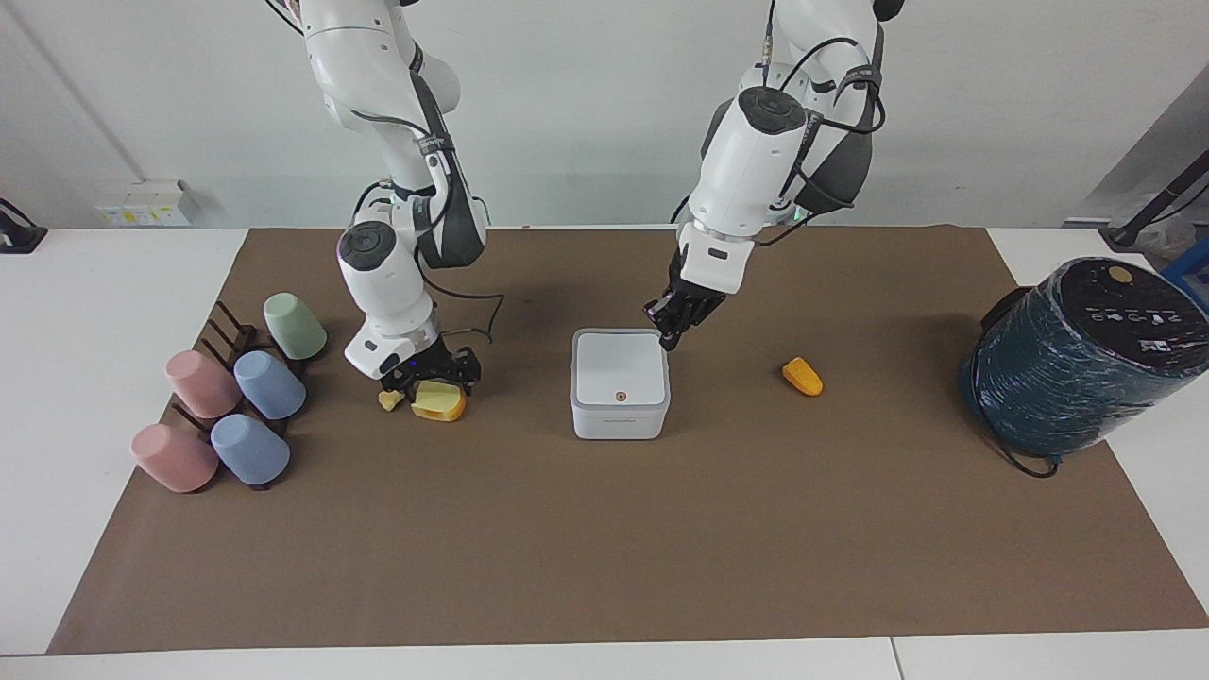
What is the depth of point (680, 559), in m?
0.844
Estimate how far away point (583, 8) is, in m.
1.484
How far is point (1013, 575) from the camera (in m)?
0.845
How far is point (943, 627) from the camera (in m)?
0.801
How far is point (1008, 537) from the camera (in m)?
0.878
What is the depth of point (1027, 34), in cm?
159.3
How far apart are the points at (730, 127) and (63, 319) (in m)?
1.240
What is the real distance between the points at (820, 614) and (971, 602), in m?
0.222
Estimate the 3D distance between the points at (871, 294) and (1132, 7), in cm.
123.9
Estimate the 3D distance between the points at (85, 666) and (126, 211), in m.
1.611
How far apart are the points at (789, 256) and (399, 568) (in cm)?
92.0
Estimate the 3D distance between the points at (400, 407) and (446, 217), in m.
0.372
